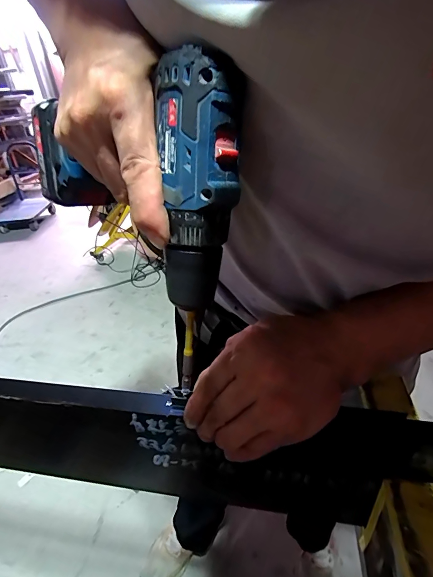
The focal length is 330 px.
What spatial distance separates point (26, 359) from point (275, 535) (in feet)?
4.768

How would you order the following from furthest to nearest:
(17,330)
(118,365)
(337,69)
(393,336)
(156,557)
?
(17,330) → (118,365) → (156,557) → (393,336) → (337,69)

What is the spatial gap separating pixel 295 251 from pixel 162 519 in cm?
111.4

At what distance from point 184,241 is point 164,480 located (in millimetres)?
993

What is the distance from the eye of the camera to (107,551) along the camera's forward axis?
0.993 m

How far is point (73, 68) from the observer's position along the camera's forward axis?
217mm

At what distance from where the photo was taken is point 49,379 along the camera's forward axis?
5.341ft

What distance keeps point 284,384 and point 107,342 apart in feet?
5.692

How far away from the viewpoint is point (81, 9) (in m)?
0.217

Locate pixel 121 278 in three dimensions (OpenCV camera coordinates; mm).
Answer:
(-684, -73, 2377)

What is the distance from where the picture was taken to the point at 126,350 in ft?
5.713

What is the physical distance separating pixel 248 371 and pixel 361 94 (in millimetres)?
179

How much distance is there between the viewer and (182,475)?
101.5cm

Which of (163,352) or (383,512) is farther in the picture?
(163,352)

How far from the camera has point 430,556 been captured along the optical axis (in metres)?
0.214

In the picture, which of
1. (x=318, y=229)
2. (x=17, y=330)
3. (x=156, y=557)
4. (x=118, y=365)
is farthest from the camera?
(x=17, y=330)

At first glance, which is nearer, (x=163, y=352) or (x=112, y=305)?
(x=163, y=352)

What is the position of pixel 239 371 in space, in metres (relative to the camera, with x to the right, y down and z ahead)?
(0.015, 0.055, 0.221)

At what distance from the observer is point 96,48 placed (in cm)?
20.3

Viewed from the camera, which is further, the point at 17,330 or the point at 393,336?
the point at 17,330

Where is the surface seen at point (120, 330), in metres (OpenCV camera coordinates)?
(-0.550, 0.241, 1.896)

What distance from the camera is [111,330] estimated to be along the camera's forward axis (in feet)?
6.231

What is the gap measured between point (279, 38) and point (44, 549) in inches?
54.51
